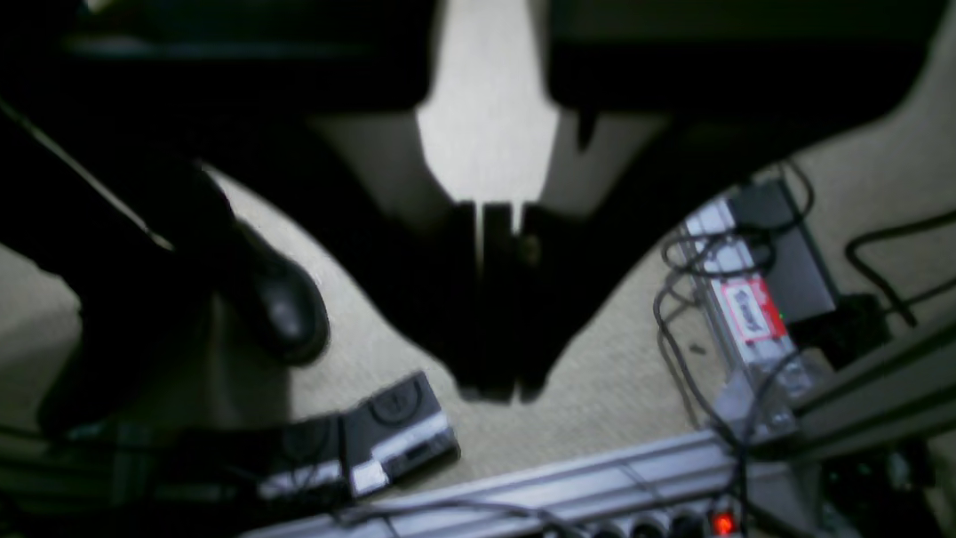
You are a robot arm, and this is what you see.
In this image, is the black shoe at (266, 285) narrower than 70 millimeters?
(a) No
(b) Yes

a

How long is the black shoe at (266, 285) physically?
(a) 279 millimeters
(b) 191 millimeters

b

